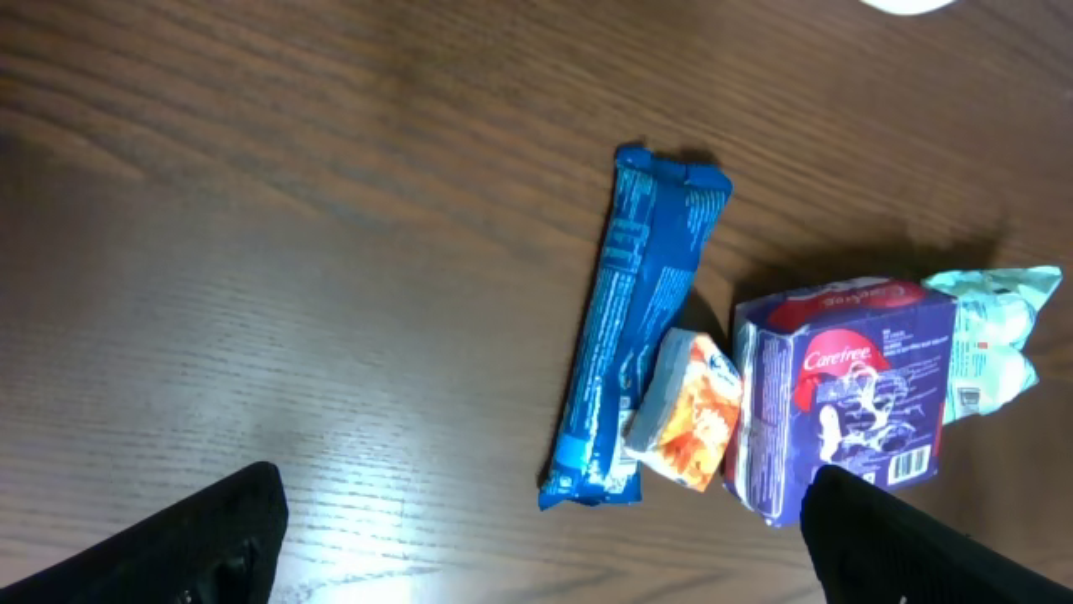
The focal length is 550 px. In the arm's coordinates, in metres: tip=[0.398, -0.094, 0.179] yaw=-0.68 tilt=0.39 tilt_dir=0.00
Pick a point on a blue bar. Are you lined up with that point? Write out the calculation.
Blue bar: at (631, 336)
Where the gripper would land: (422, 294)
Offset right in the image ~ 0.101 m
Offset up in the image ~ -0.022 m
Image right, in the arm's axes = (cos(yaw), sin(yaw)) = (cos(-0.68), sin(-0.68)) = (0.778, -0.629)
Image up, in the arm's axes = (-sin(yaw), cos(yaw)) = (0.629, 0.778)
Move = offset right * image right + offset up * image up = 0.101 * (0.778, -0.629) + (-0.022) * (0.629, 0.778) = (0.065, -0.081) m
Target = tip + move = (0.398, -0.094) + (0.065, -0.081) = (0.463, -0.175) m
Length of the move = sqrt(0.065**2 + (-0.081)**2) = 0.104 m
Lined up (within 0.02 m)? 0.104 >= 0.02, so no
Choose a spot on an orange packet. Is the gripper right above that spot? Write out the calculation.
Orange packet: at (688, 415)
Where the gripper would land: (422, 294)
Offset right in the image ~ 0.124 m
Offset up in the image ~ -0.059 m
Image right, in the arm's axes = (cos(yaw), sin(yaw)) = (cos(-0.68), sin(-0.68)) = (0.778, -0.629)
Image up, in the arm's axes = (-sin(yaw), cos(yaw)) = (0.629, 0.778)
Move = offset right * image right + offset up * image up = 0.124 * (0.778, -0.629) + (-0.059) * (0.629, 0.778) = (0.059, -0.124) m
Target = tip + move = (0.398, -0.094) + (0.059, -0.124) = (0.457, -0.218) m
Length of the move = sqrt(0.059**2 + (-0.124)**2) = 0.137 m
Lined up (within 0.02 m)? 0.137 >= 0.02, so no
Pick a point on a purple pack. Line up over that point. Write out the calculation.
Purple pack: at (849, 395)
Where the gripper would land: (422, 294)
Offset right in the image ~ 0.212 m
Offset up in the image ~ -0.054 m
Image right, in the arm's axes = (cos(yaw), sin(yaw)) = (cos(-0.68), sin(-0.68)) = (0.778, -0.629)
Image up, in the arm's axes = (-sin(yaw), cos(yaw)) = (0.629, 0.778)
Move = offset right * image right + offset up * image up = 0.212 * (0.778, -0.629) + (-0.054) * (0.629, 0.778) = (0.131, -0.175) m
Target = tip + move = (0.398, -0.094) + (0.131, -0.175) = (0.529, -0.269) m
Length of the move = sqrt(0.131**2 + (-0.175)**2) = 0.219 m
Lined up before moving (within 0.02 m)? 0.219 >= 0.02, so no
